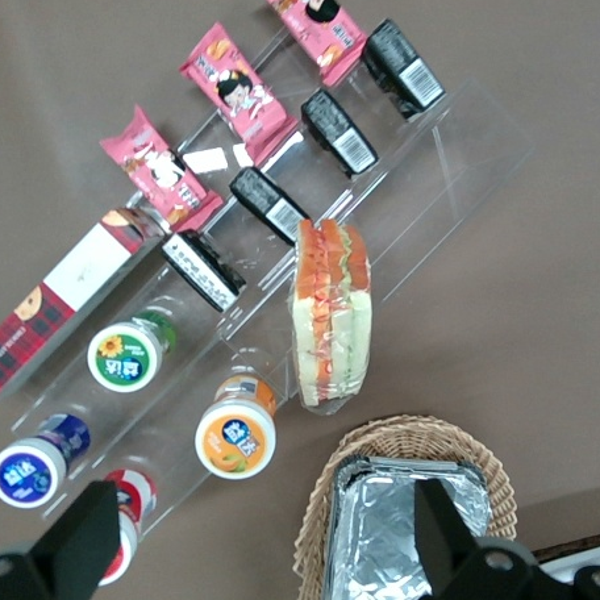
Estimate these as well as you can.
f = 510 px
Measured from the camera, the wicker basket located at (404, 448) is 54.7cm away.
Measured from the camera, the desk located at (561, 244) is 56.1cm away.
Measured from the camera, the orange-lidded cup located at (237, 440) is 34.5cm away.
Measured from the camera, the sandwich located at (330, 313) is 31.5cm away.
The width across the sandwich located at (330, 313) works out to 5.0cm.
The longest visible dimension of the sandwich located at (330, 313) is 14.4cm.
